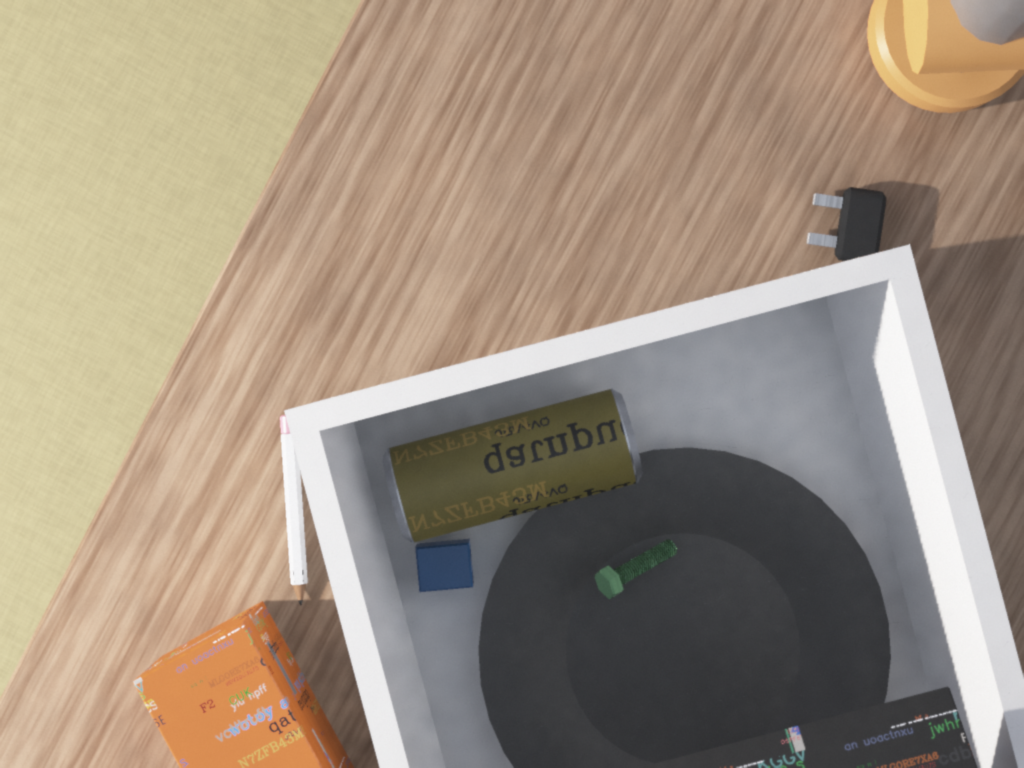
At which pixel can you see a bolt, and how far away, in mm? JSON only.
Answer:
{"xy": [633, 568], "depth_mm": 1235}

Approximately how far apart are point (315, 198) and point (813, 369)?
0.969ft

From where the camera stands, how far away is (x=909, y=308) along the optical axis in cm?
104.1

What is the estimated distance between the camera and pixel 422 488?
3.910 ft

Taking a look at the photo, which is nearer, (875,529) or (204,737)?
(204,737)

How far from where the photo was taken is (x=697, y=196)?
126.0cm

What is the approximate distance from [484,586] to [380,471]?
8.7cm

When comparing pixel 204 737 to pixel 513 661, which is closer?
pixel 204 737

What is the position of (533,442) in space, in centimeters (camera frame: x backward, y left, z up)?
(-119.4, -1.1, -3.1)

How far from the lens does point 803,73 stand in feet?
4.13

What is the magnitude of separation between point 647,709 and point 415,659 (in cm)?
13.3

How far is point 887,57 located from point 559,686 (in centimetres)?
39.2

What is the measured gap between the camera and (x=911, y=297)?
1041 mm

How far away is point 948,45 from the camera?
1.13 m

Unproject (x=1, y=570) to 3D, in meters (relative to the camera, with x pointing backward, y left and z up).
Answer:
(-2.205, 0.501, -0.183)

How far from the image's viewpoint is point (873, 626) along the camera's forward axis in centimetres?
124.5

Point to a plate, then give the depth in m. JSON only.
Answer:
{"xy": [683, 627], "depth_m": 1.257}

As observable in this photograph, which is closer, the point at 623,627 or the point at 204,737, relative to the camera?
the point at 204,737

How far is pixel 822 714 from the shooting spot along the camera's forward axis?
1251 millimetres
